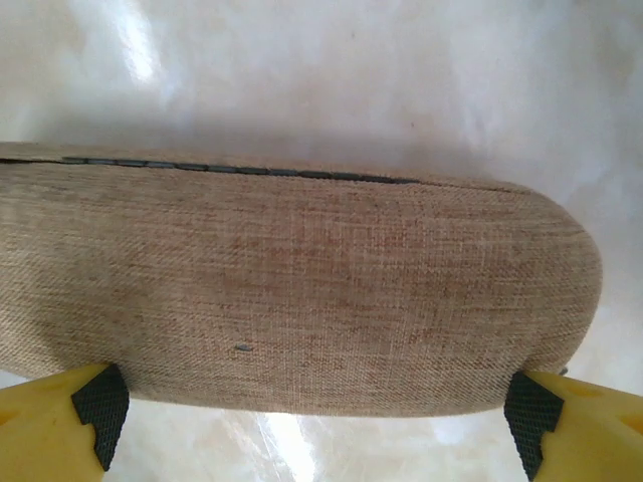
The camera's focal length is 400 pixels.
Distance, the case at (291, 291) to the spot at (81, 241)?
Answer: Approx. 0.044 metres
From the camera's point of view, is the spot at (637, 176) or the spot at (93, 401) farther away?
Answer: The spot at (637, 176)
The spot at (529, 34) is how far from the camera?
Answer: Approx. 0.095 metres
Could you estimate how far the case at (291, 291) is from the camera?
Answer: Approx. 0.081 metres
Work out how far the spot at (93, 401) is from the spot at (587, 154).
Answer: Approx. 0.131 metres
